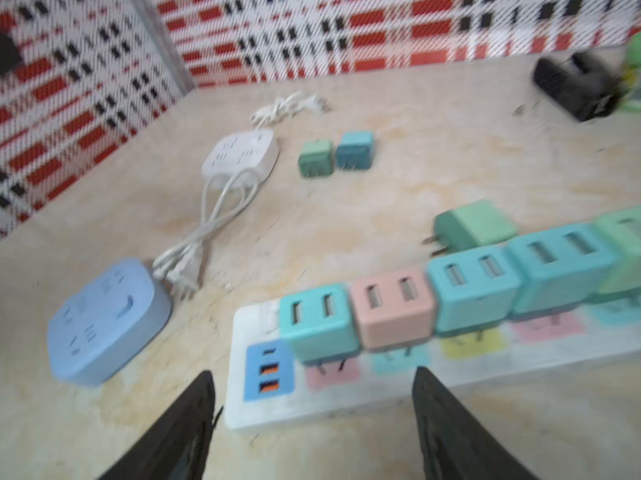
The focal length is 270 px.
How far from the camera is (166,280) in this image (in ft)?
0.965

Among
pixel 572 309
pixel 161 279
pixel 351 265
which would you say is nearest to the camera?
pixel 572 309

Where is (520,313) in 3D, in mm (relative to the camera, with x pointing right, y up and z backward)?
(111, -39, -155)

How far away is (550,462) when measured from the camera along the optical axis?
14.9 cm

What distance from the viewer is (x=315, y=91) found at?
0.515 metres

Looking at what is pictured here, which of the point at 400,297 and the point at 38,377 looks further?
the point at 38,377

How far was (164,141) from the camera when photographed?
54.5 cm

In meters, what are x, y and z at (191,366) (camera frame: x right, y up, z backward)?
(-0.110, -0.100, -0.226)

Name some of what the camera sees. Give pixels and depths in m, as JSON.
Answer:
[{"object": "blue socket block", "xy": [108, 320], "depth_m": 0.238}]

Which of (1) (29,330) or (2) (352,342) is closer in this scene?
(2) (352,342)

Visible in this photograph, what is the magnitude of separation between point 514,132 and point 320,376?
1.068 feet

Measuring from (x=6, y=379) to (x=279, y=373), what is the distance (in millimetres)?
305

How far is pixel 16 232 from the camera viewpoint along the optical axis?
45.1 centimetres

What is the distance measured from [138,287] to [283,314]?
0.622 ft

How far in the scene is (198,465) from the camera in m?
0.083

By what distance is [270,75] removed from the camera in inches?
26.28

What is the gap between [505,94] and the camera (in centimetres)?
36.1

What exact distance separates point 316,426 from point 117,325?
18.9 cm
